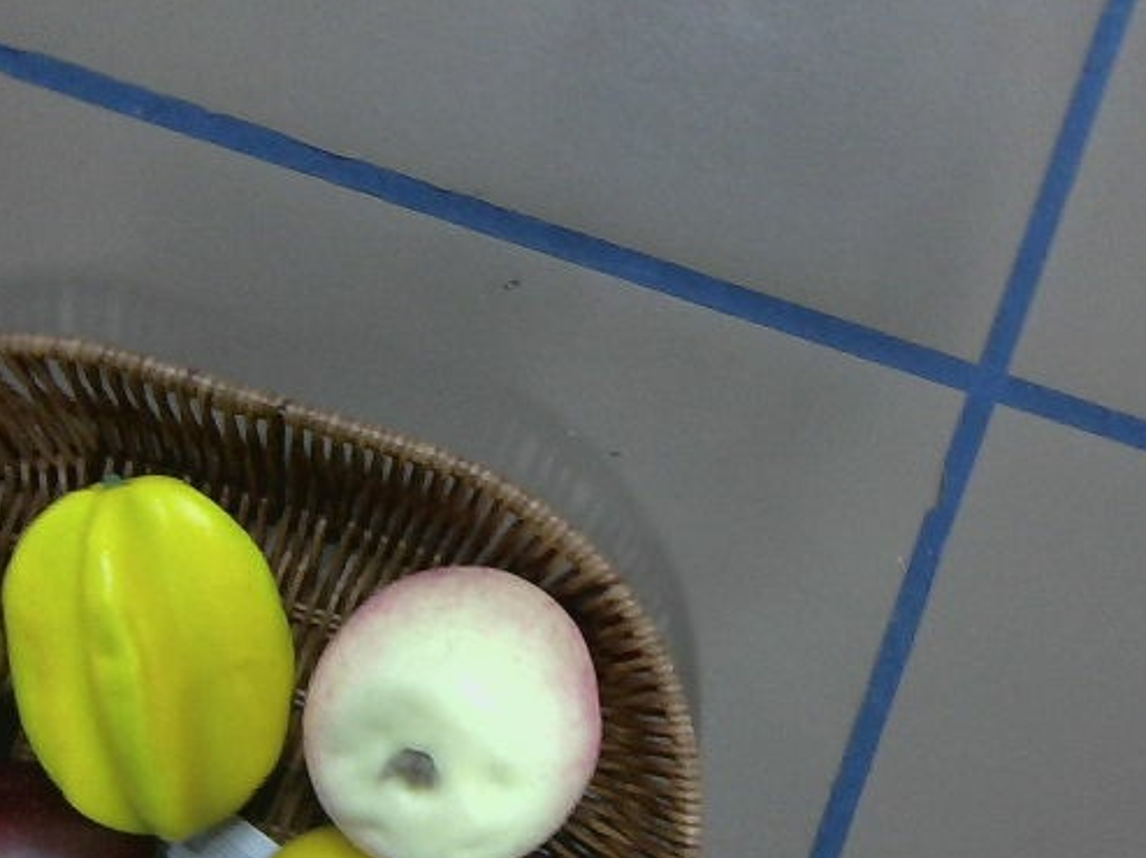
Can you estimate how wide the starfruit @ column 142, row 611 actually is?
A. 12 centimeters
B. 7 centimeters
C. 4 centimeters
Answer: B.
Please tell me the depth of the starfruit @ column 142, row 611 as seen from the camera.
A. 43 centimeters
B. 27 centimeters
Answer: B.
